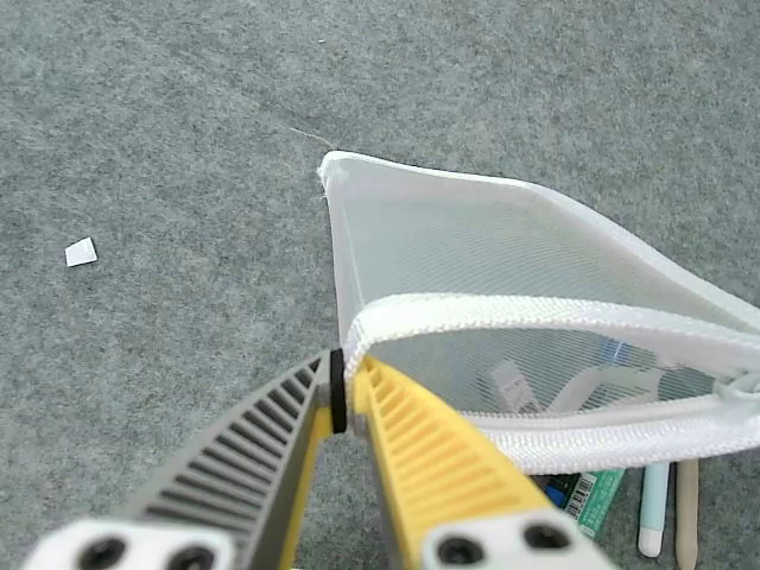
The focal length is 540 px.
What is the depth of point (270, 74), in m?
0.307
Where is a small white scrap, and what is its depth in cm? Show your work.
Pixel: (81, 251)
Edges: (65, 255), (95, 249)
Span in pixels = sqrt((95 - 65)^2 + (255 - 249)^2) = 31 px
Real span: about 1.5 cm
Depth = focal length * real span / span in pixels = 540 * 1.5 / 31 = 26.1 cm
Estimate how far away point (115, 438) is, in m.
0.264
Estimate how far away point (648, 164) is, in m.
0.332
